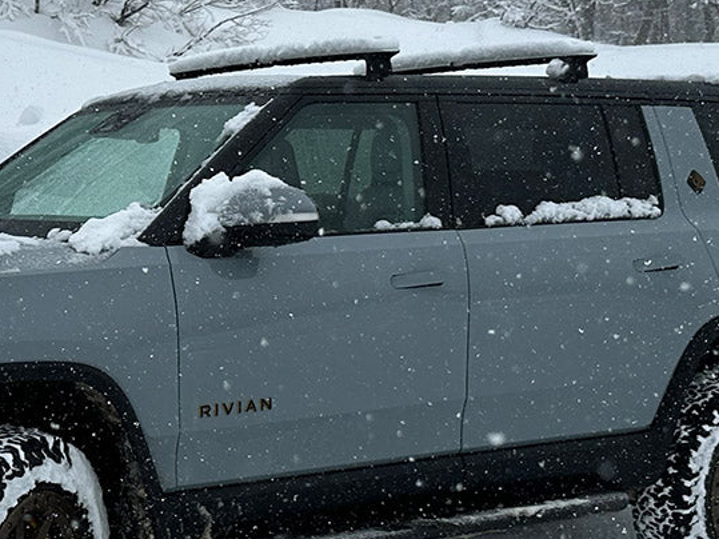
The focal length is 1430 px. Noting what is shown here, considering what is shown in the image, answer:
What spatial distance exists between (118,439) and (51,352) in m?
0.37

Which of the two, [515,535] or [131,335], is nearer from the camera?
[131,335]

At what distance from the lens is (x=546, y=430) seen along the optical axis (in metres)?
5.04

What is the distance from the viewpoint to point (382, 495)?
4.60 metres

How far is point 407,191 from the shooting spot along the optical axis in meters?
4.80

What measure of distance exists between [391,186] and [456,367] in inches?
24.9

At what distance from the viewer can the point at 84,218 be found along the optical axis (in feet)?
14.4

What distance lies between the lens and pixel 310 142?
4.59 meters

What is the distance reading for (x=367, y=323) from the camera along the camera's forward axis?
4460 millimetres

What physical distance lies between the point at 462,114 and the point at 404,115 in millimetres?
241

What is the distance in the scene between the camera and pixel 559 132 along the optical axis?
17.4 ft

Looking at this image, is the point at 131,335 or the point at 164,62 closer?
the point at 131,335

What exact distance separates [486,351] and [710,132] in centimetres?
158

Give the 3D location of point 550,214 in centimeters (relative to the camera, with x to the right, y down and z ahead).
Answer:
(66, -19, 516)

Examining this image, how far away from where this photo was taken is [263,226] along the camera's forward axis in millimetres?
4039

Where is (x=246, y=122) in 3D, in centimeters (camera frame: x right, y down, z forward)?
(-35, -46, 446)

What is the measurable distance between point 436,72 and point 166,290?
1570 millimetres

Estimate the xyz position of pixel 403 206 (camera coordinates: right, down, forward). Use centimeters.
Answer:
(14, -21, 476)

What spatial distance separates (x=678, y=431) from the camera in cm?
546

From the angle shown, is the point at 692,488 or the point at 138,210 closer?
the point at 138,210

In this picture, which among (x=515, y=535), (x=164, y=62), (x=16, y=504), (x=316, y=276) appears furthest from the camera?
(x=164, y=62)

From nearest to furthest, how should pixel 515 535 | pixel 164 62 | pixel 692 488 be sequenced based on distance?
pixel 692 488, pixel 515 535, pixel 164 62

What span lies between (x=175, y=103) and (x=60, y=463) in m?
1.50
